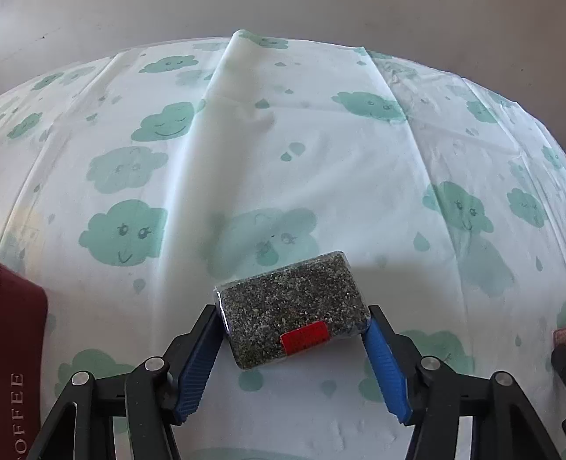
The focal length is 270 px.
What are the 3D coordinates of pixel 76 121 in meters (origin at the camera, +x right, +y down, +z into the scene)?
(-0.202, -0.108, 0.191)

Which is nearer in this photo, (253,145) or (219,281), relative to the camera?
(219,281)

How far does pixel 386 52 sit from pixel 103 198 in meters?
1.046

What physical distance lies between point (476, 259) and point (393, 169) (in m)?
0.087

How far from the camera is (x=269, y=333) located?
9.6cm

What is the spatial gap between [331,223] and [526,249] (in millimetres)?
176

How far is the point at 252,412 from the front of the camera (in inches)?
4.03

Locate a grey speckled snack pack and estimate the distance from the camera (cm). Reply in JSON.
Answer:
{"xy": [290, 302], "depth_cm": 10.2}

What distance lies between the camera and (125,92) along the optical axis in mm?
213

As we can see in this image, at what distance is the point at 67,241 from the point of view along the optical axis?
0.135 meters

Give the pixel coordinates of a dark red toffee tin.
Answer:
[9,338]

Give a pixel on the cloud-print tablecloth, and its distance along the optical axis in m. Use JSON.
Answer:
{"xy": [250, 140], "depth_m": 0.180}

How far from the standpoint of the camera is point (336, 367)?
4.52 inches

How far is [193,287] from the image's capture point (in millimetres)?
127

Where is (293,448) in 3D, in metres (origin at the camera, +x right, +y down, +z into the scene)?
(0.004, 0.100, 0.094)

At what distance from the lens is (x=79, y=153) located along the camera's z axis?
0.171 metres

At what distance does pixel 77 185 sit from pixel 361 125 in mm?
224

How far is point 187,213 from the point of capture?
141 mm

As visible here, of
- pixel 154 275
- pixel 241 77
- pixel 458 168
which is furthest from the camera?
pixel 241 77

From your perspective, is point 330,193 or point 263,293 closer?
point 263,293
